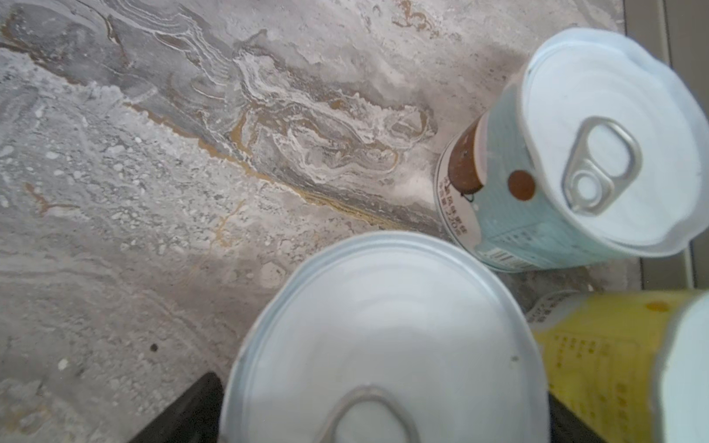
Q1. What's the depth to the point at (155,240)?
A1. around 12.2 centimetres

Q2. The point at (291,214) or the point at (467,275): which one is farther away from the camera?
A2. the point at (291,214)

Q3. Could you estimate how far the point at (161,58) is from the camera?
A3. around 13.9 centimetres

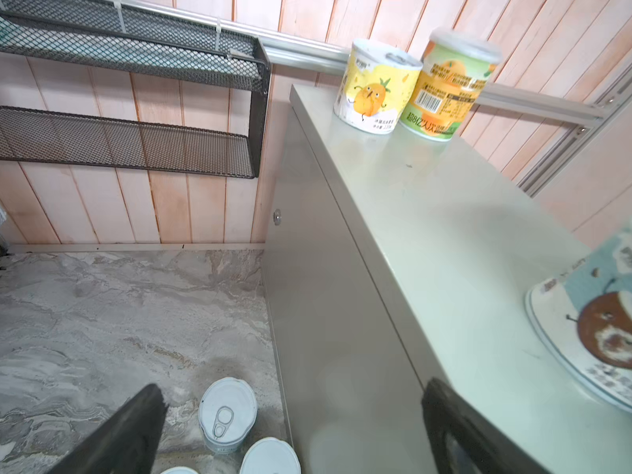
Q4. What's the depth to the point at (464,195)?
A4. around 26.0 centimetres

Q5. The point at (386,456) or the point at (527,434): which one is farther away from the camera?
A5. the point at (386,456)

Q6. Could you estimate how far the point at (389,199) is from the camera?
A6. around 22.0 centimetres

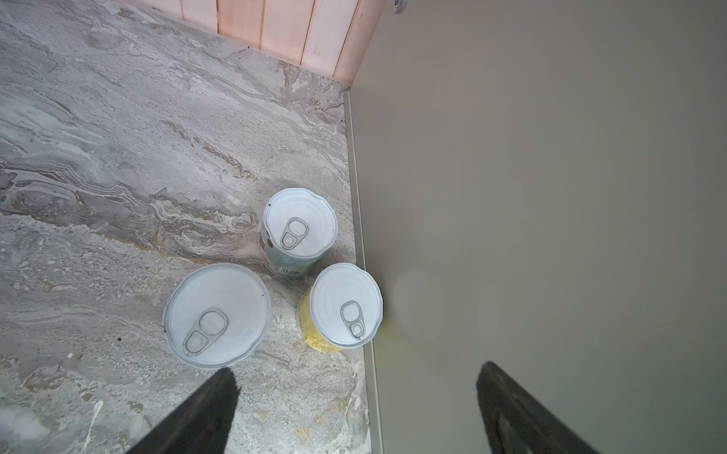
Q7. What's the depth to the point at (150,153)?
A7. around 28.5 centimetres

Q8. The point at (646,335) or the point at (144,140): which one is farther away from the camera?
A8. the point at (144,140)

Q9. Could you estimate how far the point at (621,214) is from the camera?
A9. around 10.3 centimetres

